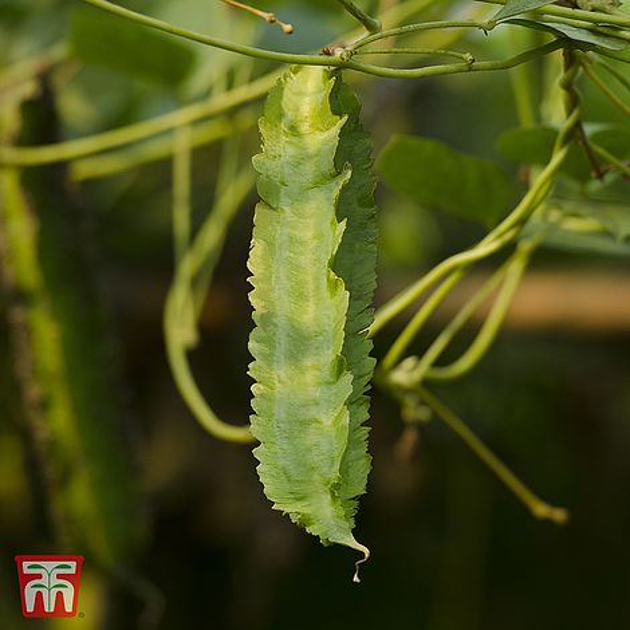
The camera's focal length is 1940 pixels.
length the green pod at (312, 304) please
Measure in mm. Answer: Estimated 143 millimeters.
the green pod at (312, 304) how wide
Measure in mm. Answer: That'd be about 36 millimeters.
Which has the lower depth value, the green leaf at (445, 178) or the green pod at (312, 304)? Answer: Closer: the green pod
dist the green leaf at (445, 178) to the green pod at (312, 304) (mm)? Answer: About 172 millimeters.
